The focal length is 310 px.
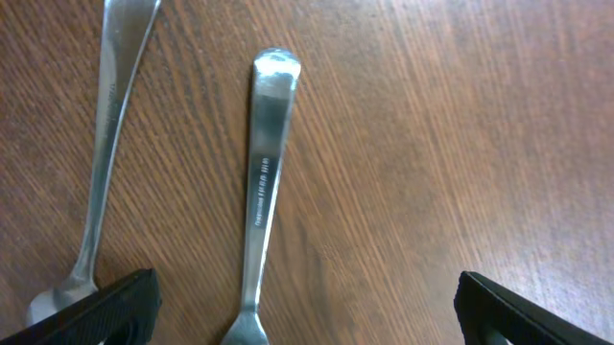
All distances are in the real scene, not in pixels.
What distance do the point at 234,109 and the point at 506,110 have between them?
0.128 m

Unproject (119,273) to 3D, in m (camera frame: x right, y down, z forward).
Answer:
(-0.087, 0.048, 0.146)

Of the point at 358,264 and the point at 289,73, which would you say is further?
the point at 358,264

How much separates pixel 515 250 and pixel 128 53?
21.0 cm

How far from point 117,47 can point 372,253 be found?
0.147m

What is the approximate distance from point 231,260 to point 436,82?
0.127 metres

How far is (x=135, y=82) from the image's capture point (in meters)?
0.129

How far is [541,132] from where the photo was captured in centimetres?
15.2

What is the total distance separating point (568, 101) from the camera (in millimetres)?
150

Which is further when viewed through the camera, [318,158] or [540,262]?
[540,262]

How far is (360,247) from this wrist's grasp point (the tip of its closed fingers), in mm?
67

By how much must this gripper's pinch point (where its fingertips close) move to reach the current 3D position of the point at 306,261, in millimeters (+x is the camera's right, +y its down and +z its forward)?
(1, 10, 59)

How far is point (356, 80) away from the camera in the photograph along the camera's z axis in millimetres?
138

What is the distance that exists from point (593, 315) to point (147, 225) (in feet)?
0.821

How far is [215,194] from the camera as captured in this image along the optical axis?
142 mm

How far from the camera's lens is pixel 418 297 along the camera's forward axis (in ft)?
0.543

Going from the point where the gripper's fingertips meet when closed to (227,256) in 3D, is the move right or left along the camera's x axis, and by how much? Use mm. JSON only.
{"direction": "left", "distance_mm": 36}

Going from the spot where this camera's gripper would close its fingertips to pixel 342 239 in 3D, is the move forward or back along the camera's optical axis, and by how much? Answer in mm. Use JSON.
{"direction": "forward", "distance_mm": 59}

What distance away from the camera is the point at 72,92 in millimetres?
127

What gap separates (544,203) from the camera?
161 mm

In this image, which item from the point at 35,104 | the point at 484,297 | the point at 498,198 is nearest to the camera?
the point at 484,297

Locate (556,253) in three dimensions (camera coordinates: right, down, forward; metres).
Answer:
(0.138, 0.045, 0.168)

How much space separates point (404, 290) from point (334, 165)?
0.079m

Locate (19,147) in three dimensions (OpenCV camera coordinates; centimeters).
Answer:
(-12.0, -1.0, 13.0)

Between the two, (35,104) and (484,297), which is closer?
(484,297)

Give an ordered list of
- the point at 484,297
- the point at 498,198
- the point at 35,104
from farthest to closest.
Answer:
the point at 498,198
the point at 35,104
the point at 484,297

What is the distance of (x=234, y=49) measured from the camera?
0.130 meters
